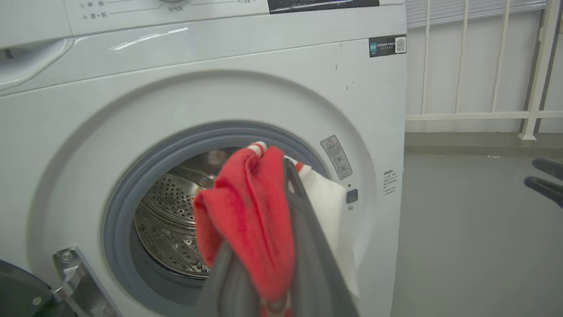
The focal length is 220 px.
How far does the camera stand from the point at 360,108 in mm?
310

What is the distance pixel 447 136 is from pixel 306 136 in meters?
1.752

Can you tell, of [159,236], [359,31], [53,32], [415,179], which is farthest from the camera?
[415,179]

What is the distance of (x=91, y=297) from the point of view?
11.03 inches

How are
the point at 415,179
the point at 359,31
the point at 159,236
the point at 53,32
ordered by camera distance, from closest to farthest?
the point at 53,32
the point at 359,31
the point at 159,236
the point at 415,179

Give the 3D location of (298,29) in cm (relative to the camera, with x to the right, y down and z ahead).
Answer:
(2.3, -14.6, 25.3)

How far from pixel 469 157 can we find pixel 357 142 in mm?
1507

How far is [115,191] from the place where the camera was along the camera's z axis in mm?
261

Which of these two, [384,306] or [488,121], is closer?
[384,306]

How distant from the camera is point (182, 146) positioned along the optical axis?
267 millimetres

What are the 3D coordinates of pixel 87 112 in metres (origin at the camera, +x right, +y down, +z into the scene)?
(-0.192, -0.041, 0.213)

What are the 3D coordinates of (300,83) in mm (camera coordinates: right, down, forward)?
(26, -87, 271)

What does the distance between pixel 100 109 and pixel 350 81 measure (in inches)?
11.52

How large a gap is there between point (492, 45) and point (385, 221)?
1863 mm

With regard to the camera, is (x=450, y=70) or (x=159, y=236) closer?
(x=159, y=236)

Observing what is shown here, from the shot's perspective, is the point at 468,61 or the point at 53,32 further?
the point at 468,61

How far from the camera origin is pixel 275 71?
25.7cm

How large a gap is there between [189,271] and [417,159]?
151.9 cm

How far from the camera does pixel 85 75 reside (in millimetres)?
204

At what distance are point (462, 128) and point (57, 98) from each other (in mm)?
2158

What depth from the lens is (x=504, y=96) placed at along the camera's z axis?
1.488 meters

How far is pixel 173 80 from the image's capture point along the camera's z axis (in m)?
0.232

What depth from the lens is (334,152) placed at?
0.342 m
